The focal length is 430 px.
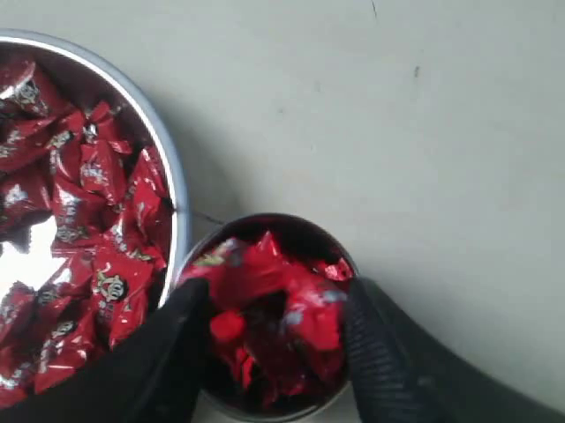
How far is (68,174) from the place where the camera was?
0.738ft

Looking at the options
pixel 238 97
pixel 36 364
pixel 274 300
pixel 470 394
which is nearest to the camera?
pixel 470 394

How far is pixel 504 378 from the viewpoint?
0.677 ft

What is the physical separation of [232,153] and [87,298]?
0.105 metres

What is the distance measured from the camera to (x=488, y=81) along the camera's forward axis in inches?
9.97

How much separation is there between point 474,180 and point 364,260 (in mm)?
75

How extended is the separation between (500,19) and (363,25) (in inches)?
3.23

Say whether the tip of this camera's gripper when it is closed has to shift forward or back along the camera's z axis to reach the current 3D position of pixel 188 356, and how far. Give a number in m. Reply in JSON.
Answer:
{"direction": "back", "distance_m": 0.026}

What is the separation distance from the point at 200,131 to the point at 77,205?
0.254ft

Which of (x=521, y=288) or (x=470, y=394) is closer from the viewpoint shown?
(x=470, y=394)

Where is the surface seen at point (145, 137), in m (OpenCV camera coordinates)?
(-0.070, -0.029, 0.224)

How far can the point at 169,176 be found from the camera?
201 millimetres

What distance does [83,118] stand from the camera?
0.237 metres

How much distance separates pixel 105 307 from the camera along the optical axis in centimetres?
20.5

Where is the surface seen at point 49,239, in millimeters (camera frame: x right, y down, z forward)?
(-123, 25, 233)

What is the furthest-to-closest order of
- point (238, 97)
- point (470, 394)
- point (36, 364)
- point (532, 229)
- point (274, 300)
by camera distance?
point (238, 97) > point (532, 229) > point (36, 364) > point (274, 300) > point (470, 394)

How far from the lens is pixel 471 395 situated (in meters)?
0.066

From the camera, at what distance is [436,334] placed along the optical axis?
0.214 metres

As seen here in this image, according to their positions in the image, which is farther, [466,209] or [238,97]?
[238,97]

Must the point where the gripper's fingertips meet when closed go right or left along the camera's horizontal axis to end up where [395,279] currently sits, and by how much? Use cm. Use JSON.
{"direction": "right", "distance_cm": 5.9}

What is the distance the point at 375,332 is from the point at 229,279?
0.198 feet

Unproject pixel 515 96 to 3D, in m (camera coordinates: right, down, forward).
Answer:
(0.133, -0.055, 0.250)

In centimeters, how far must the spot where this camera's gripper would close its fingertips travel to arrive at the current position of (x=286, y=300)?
2.2

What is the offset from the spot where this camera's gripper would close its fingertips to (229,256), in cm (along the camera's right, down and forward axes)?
(-1.6, -1.1, 2.3)

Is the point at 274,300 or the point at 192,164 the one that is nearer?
the point at 274,300

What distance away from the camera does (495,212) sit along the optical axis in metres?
0.230

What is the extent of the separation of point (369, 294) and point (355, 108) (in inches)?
6.56
